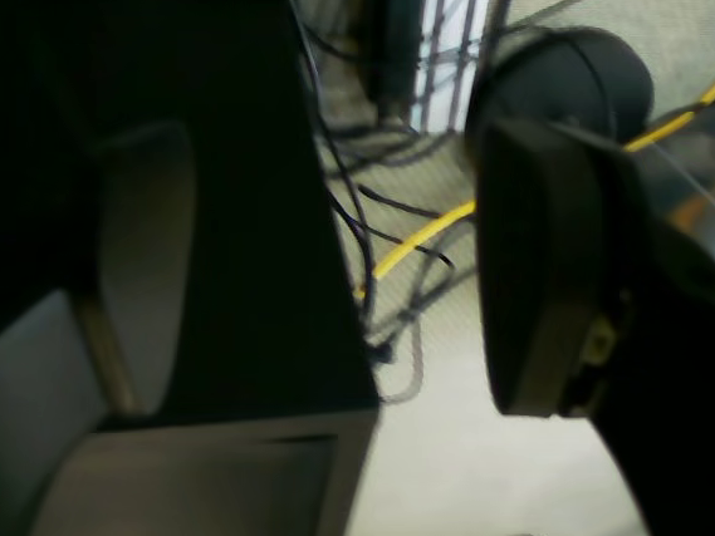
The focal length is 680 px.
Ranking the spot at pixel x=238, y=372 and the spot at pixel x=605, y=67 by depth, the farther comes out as the spot at pixel x=605, y=67.
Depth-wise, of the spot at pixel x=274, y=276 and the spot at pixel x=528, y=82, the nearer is the spot at pixel x=274, y=276.
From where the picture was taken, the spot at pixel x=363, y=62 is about 69.6 cm away.
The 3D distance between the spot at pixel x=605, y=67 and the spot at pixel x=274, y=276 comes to 58.2 cm.
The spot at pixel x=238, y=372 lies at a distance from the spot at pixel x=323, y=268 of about 7.2 cm.
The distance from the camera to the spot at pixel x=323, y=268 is 32.7 cm.
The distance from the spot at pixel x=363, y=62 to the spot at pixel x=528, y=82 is 19.0 cm.
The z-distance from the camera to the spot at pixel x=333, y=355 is 29.3 cm.
